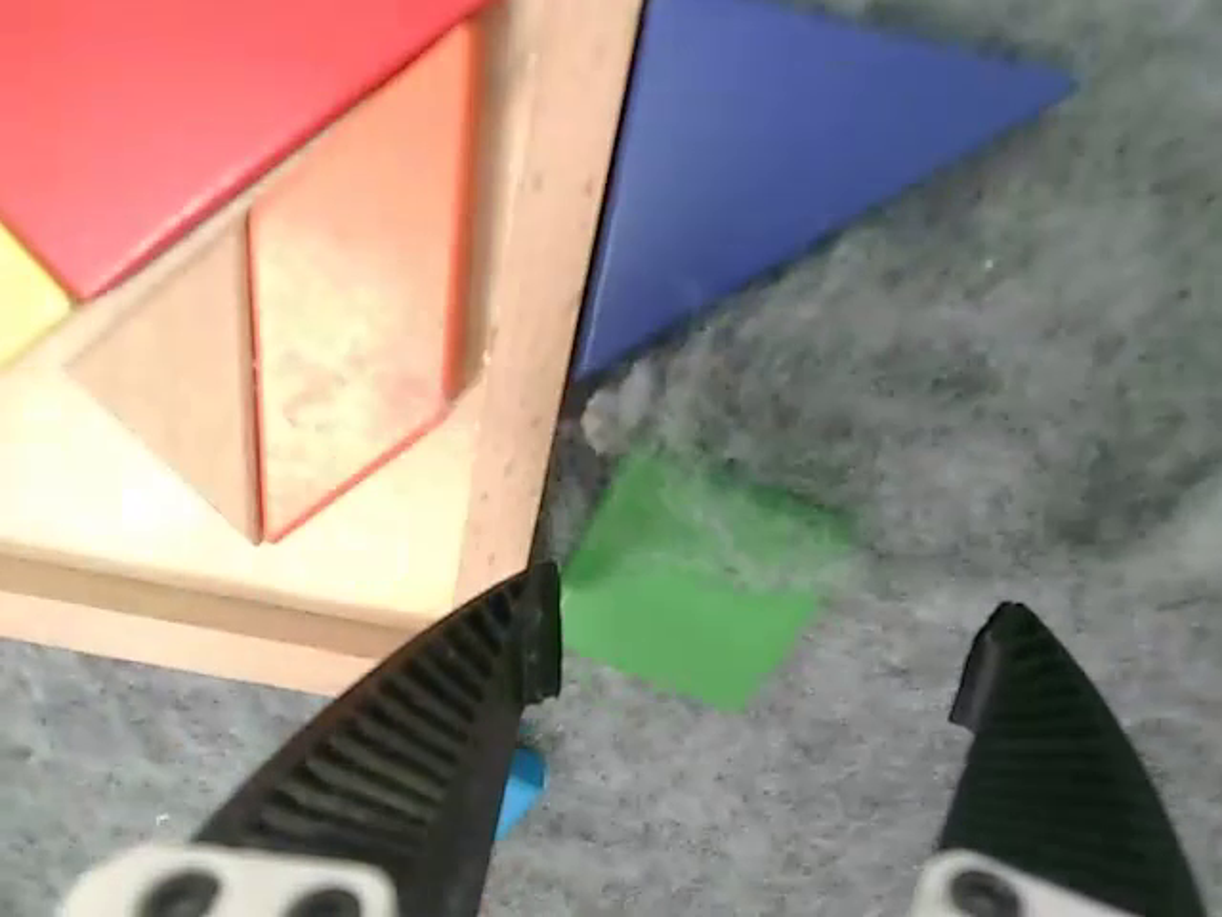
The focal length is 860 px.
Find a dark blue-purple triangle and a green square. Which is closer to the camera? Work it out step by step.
Dark blue-purple triangle: at (783, 134), depth ≈ 10.1 cm
Green square: at (699, 583), depth ≈ 13.0 cm
Compare the depths: 10.1 < 13.0
Closer: dark blue-purple triangle
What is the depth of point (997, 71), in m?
0.098
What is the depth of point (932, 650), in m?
0.144
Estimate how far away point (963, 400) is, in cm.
12.3
